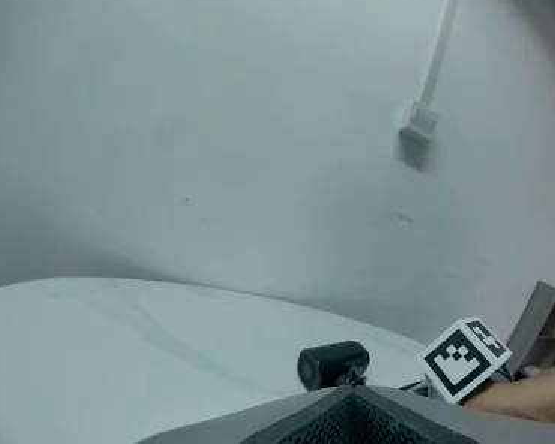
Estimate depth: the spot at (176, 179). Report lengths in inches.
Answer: Roughly 23.0 in from the viewpoint.
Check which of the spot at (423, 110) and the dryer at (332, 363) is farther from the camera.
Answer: That's the spot at (423, 110).
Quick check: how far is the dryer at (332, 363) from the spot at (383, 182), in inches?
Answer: approx 19.0 in
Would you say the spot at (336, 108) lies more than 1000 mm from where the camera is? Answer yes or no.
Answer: no
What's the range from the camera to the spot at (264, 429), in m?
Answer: About 0.059 m.
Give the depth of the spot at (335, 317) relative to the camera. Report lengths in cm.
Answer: Approximately 58.1 cm.
